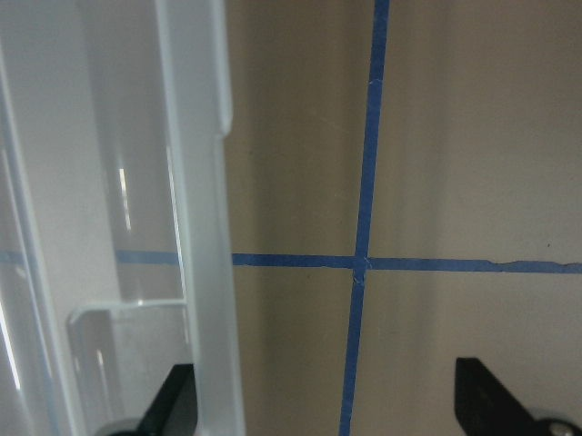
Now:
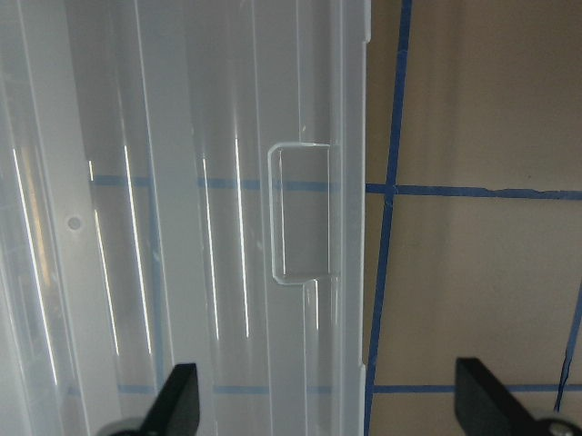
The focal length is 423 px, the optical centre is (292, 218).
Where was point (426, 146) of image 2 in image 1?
[410, 208]
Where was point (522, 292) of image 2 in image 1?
[534, 388]
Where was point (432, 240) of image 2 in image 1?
[417, 326]
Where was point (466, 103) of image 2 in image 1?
[465, 150]
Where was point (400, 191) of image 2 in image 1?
[374, 265]
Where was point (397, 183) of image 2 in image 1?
[370, 255]
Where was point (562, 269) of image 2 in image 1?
out of view
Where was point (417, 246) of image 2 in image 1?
[398, 334]
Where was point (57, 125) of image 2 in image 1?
out of view
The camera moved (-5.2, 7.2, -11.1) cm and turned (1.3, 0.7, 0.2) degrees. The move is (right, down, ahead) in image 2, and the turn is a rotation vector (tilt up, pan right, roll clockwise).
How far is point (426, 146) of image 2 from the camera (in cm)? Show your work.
In image 1: (410, 208)
Lens distortion: small
Corrected for the turn = (410, 208) rotated by (-1.3, -0.7, -0.2) degrees = (404, 217)
Shift in y = 217 − 146 = 71 px
Pixels from centre = 217 − 218 = -1 px
Depth = (focal length × move down − pixels from centre × move ahead) ÷ shift = (423 × 7.2 − (-1) × (-11.1)) ÷ 71 = (3045.6 − 11.1) ÷ 71 = 3034.5 ÷ 71 = 42.7 cm
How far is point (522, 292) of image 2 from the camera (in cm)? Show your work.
In image 1: (534, 388)
Lens distortion: small
Corrected for the turn = (534, 388) rotated by (-1.3, -0.7, -0.2) degrees = (530, 397)
Shift in y = 397 − 292 = 105 px
Pixels from centre = 397 − 218 = 179 px
Depth = (focal length × move down − pixels from centre × move ahead) ÷ shift = (423 × 7.2 − 179 × (-11.1)) ÷ 105 = (3045.6 − (-1986.9)) ÷ 105 = 5032.5 ÷ 105 = 47.9 cm
